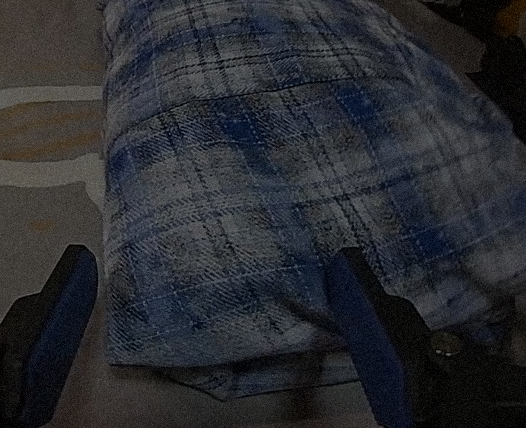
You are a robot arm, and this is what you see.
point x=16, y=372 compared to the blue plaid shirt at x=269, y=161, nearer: Point x=16, y=372.
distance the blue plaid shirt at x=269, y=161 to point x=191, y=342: 6 centimetres.
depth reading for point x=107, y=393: 13 centimetres.
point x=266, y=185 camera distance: 14 centimetres.
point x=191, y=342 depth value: 12 centimetres.
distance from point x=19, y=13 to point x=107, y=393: 24 centimetres.
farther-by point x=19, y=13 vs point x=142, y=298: 12 centimetres.
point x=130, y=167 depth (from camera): 14 centimetres.
